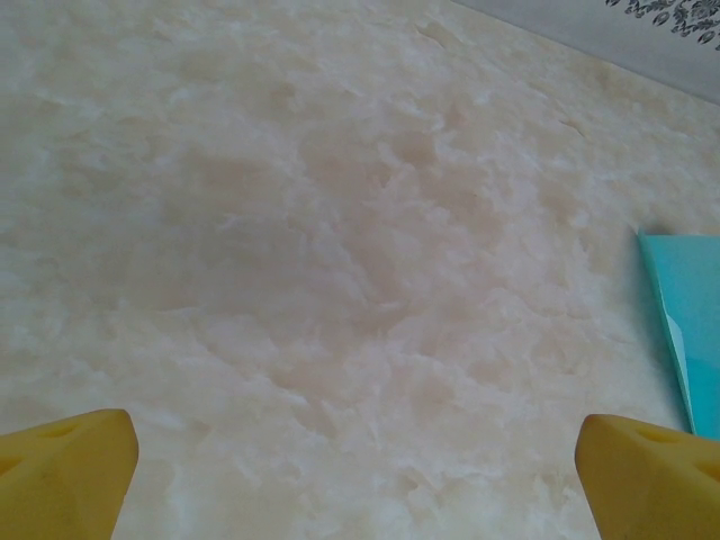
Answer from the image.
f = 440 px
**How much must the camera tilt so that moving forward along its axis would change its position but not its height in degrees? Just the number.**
62

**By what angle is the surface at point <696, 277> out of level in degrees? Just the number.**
18

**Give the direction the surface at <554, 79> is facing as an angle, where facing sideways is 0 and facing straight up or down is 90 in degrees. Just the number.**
90

